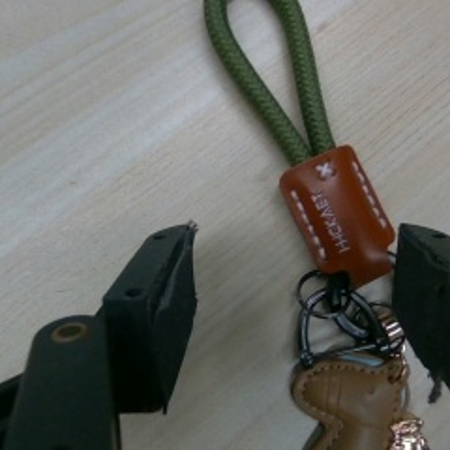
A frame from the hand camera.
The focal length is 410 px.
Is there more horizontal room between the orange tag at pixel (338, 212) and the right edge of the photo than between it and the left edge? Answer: No
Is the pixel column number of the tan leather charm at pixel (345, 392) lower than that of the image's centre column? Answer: No
